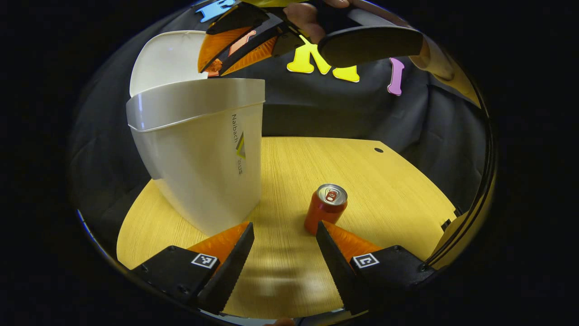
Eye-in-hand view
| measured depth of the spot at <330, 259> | 9.0 centimeters |
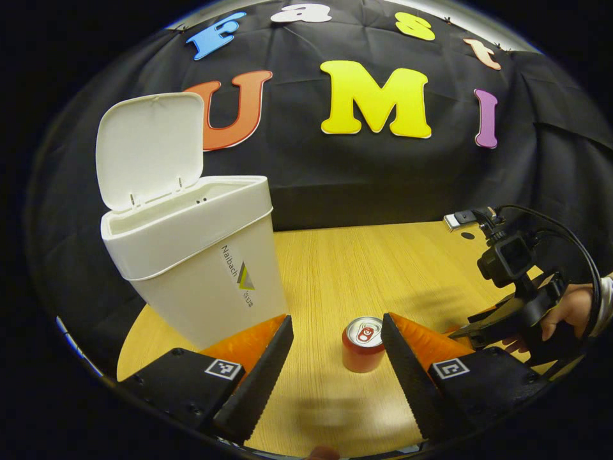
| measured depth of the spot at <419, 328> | 10.0 centimeters |
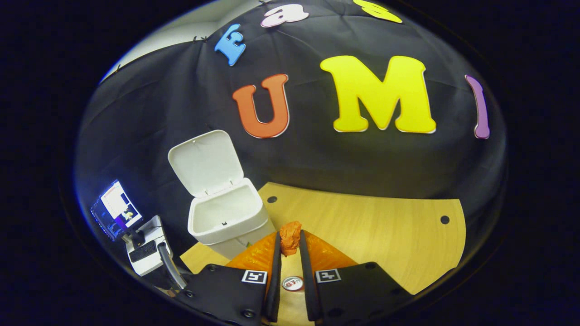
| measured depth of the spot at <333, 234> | 46.1 centimeters |
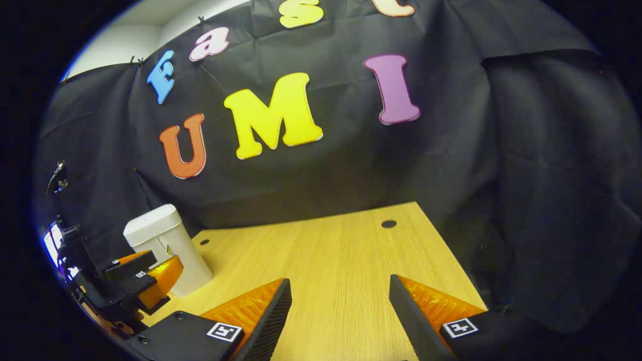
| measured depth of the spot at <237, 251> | 70.0 centimeters |
